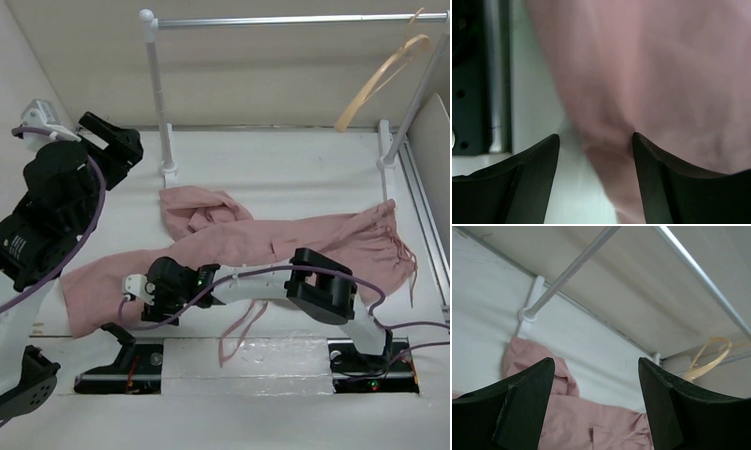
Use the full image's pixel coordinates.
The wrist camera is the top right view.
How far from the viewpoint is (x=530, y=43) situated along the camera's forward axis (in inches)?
5.48

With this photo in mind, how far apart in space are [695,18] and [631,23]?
0.048 meters

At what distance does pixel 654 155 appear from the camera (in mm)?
94

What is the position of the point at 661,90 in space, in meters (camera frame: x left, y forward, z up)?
(-0.046, 0.145, 0.018)

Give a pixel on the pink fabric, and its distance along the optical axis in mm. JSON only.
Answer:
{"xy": [662, 70], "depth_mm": 143}

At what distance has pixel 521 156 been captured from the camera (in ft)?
0.315

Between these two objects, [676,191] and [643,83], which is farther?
[643,83]

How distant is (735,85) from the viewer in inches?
5.59

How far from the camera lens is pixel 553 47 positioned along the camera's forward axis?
0.140m

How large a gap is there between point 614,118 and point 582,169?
0.051m

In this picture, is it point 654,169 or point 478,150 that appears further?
point 478,150

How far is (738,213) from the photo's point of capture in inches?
1.53

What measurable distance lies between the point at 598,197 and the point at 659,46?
0.133 metres

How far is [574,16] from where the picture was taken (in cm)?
13.7

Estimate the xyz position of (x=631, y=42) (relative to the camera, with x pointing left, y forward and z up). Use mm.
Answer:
(-22, 140, 54)

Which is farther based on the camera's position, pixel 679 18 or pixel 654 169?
pixel 679 18

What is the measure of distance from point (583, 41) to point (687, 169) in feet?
0.368

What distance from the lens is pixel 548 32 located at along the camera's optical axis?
5.45 inches
